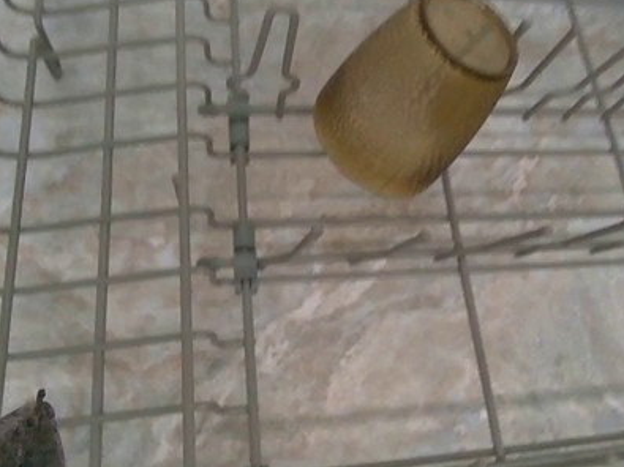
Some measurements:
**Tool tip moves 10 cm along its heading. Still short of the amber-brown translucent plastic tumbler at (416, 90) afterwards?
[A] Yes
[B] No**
[A]

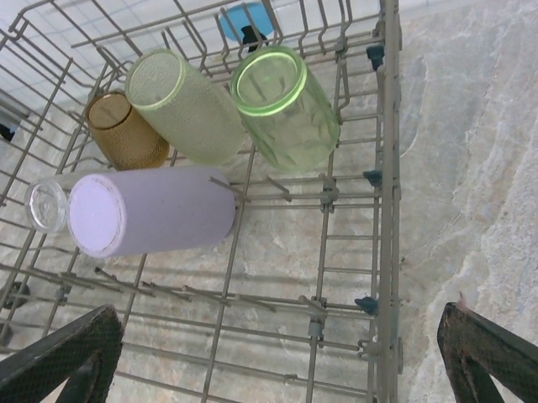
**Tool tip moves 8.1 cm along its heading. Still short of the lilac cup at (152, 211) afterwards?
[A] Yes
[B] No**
[A]

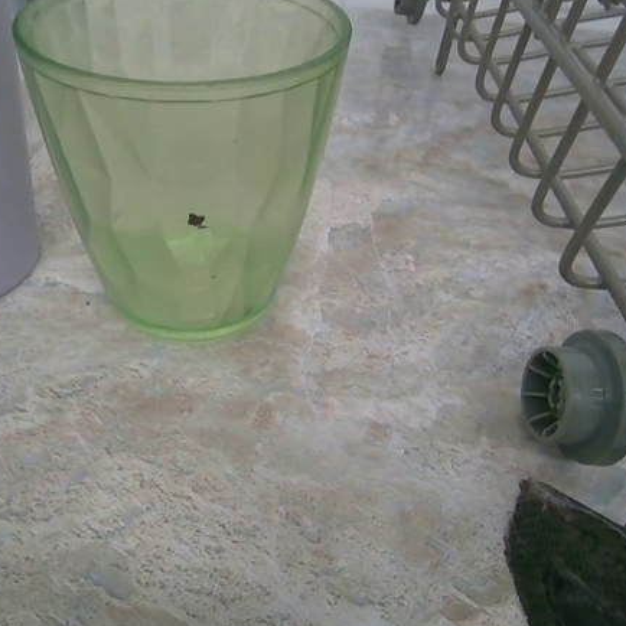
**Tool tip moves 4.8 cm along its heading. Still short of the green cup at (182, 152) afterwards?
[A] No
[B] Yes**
[B]

